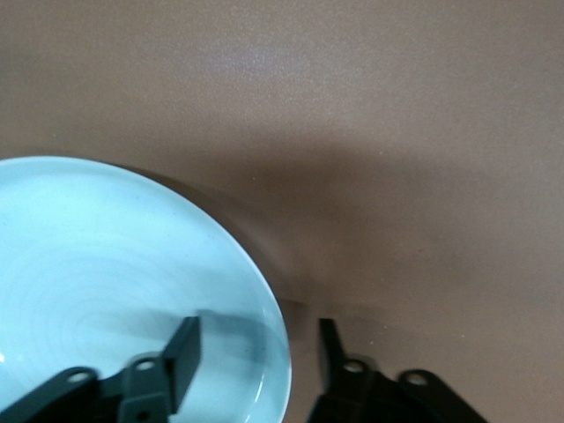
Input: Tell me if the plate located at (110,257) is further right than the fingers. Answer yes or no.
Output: no
